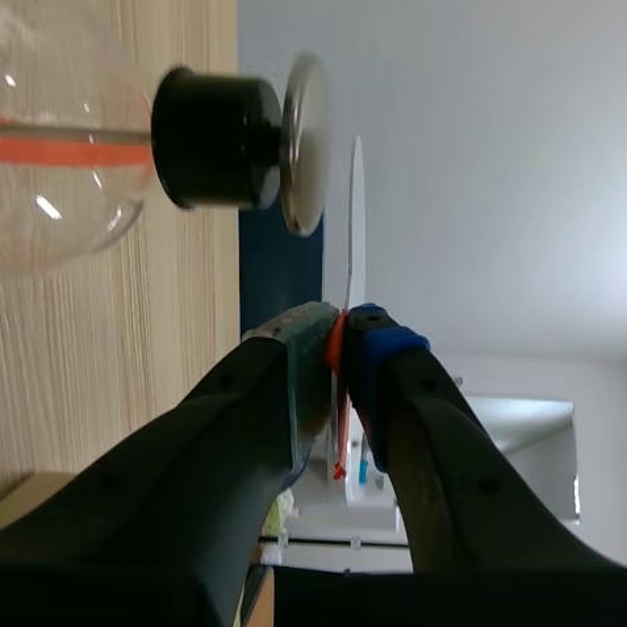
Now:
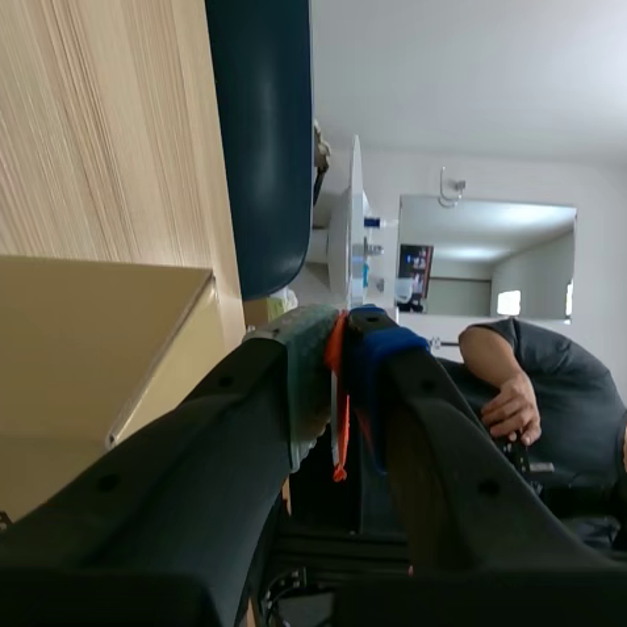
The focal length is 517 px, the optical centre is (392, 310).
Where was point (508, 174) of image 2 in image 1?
[504, 369]
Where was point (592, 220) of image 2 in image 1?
[590, 413]
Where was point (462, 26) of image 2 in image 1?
[454, 245]
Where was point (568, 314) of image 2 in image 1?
[577, 513]
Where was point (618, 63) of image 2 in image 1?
[595, 274]
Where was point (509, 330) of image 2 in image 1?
hidden
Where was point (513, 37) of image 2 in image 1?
[499, 254]
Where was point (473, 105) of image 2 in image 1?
[468, 309]
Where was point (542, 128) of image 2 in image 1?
[533, 328]
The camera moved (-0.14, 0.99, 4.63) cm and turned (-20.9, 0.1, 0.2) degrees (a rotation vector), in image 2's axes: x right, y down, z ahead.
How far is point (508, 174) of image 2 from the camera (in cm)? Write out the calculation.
In image 1: (504, 369)
Lens distortion: small
Without the rotation = (504, 369) rotated by (20.9, -0.1, -0.2) degrees = (506, 177)
Shift in y = 177 - 174 = 3 px, too small to triangulate
Estimated depth ~ 254.7 cm
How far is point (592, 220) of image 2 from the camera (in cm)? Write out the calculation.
In image 1: (590, 413)
Lens distortion: small
Without the rotation = (590, 413) rotated by (20.9, -0.1, -0.2) degrees = (588, 222)
Shift in x = 588 - 592 = -4 px, too small to triangulate
Estimated depth ~ 251.4 cm
